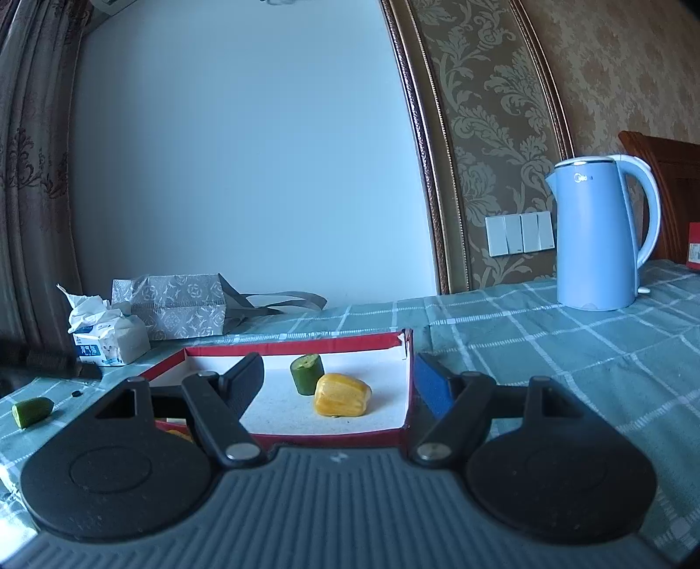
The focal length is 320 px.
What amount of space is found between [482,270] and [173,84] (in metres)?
1.058

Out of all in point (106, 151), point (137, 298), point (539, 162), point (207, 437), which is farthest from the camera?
point (106, 151)

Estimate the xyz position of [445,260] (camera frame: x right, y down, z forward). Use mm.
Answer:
(235, -41, 687)

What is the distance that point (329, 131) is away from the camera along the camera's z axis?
2.501 ft

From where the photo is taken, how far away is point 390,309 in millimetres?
599

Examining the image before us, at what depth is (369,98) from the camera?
728mm

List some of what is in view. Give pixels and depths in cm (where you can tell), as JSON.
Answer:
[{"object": "blue kettle", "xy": [599, 236], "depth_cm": 36.1}, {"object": "cucumber stub", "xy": [306, 374], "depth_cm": 31.4}, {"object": "tray", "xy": [306, 346]}]

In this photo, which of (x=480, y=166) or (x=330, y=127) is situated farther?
(x=330, y=127)

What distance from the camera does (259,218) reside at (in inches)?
32.84

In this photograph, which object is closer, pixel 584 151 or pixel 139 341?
pixel 139 341

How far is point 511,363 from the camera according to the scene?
0.304 m

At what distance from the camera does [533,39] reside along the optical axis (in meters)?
0.562

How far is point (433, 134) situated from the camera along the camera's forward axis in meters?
0.652

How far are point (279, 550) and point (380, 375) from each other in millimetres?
312

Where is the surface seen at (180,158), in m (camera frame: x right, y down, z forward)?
(-0.474, -0.361, 0.849)

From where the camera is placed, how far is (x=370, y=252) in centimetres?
79.4

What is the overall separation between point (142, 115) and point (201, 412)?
3.795 feet

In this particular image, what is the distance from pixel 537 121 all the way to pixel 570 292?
1.515ft
